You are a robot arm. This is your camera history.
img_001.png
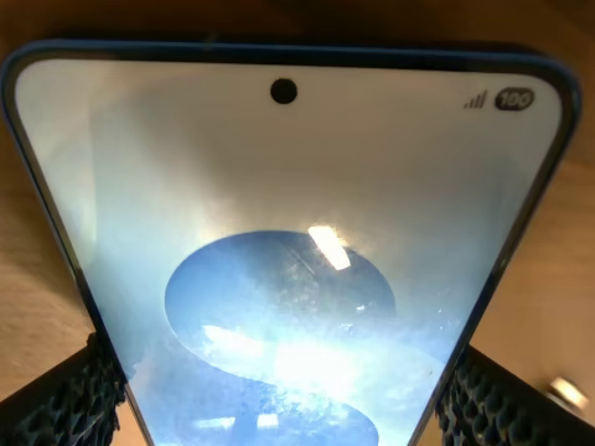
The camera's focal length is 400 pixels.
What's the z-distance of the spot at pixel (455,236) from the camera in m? 0.067m.
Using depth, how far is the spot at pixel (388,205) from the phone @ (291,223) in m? 0.016m.
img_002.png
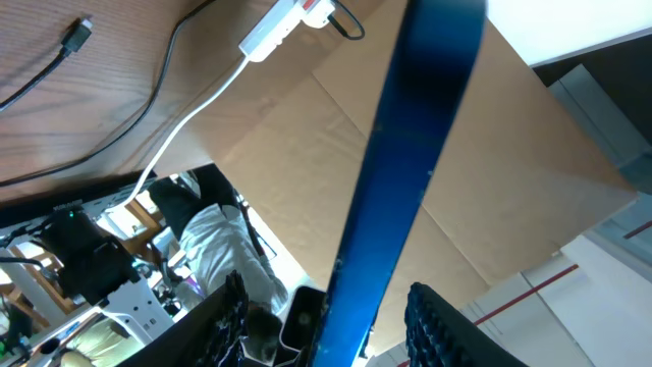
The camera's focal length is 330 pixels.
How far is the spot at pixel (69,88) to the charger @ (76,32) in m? 0.077m.
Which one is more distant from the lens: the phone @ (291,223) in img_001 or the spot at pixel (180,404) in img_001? The spot at pixel (180,404) in img_001.
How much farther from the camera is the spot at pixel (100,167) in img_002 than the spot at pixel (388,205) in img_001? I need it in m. 0.449m.
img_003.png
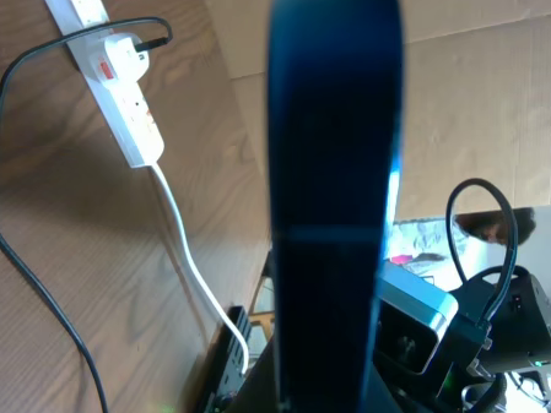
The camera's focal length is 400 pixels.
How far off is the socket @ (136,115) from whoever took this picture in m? 0.501m.
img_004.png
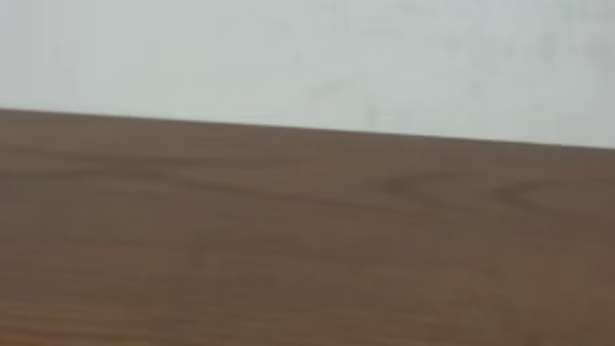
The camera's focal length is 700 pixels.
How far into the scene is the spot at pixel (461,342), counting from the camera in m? 0.365m.
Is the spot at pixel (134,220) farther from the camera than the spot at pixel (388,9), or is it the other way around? The spot at pixel (388,9).
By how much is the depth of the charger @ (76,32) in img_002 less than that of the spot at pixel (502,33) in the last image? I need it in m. 0.291m.
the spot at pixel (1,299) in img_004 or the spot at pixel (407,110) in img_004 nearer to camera The spot at pixel (1,299) in img_004.
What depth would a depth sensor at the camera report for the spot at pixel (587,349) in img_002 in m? 2.236m.
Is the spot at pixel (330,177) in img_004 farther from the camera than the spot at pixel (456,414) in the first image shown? Yes.
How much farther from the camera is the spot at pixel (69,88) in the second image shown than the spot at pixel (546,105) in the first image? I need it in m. 0.271m.
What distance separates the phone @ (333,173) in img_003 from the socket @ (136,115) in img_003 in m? 0.501m.
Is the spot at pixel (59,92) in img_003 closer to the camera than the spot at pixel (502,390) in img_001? No.
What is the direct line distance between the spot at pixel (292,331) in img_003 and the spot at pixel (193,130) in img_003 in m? 0.668m.
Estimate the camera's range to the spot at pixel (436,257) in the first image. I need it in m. 0.070m.
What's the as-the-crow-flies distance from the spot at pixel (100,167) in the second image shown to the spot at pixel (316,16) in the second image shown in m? 0.402m.
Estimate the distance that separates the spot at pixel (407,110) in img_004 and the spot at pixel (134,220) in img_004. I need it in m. 0.246m.
